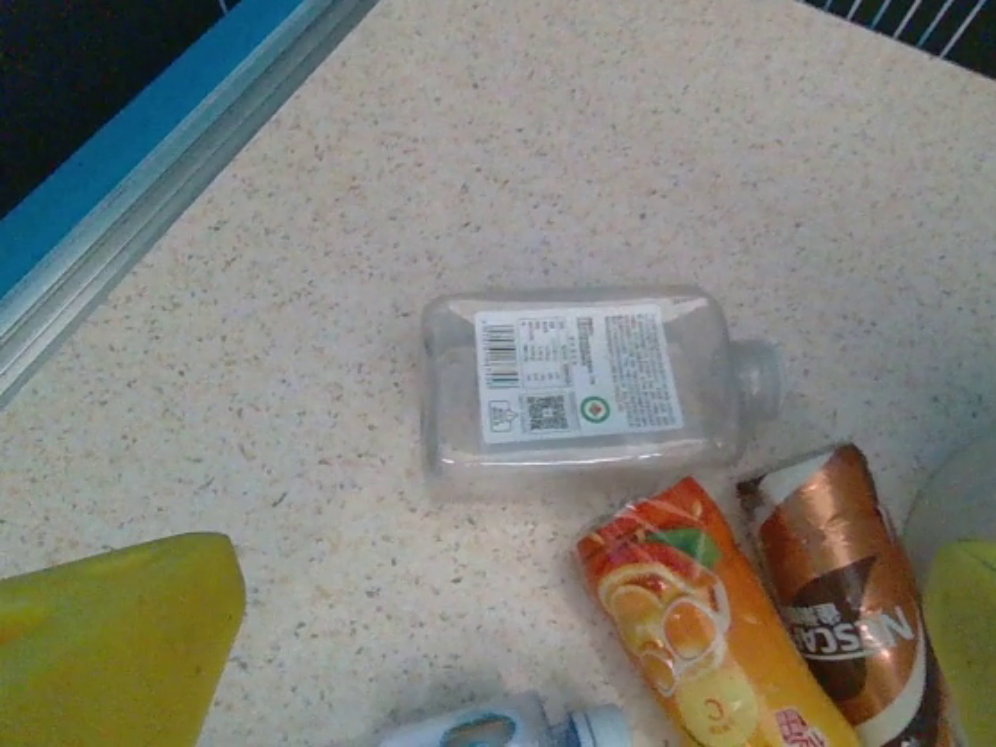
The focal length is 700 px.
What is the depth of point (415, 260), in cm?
37.2
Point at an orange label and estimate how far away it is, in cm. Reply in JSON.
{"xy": [692, 613], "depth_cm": 25.2}
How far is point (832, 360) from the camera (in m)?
0.38
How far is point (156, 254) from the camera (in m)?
0.35
